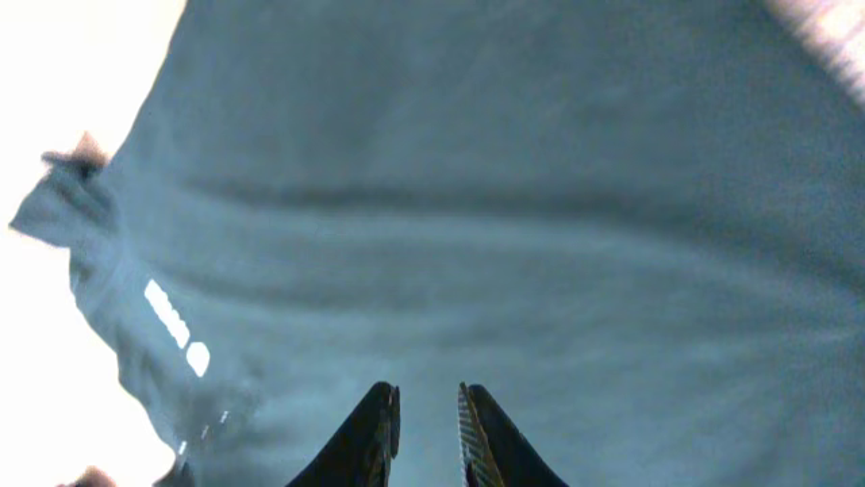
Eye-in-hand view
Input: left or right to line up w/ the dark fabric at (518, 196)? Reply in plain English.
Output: Going by the photo, right.
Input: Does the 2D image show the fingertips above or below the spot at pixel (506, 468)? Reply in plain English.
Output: The fingertips appear above the spot at pixel (506, 468) in the 2D image.
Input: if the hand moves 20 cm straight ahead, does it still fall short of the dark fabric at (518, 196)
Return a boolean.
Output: False
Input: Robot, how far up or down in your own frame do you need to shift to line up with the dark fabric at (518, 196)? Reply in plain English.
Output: Go 0.6 cm up.
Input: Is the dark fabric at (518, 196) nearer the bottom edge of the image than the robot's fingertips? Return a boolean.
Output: False.
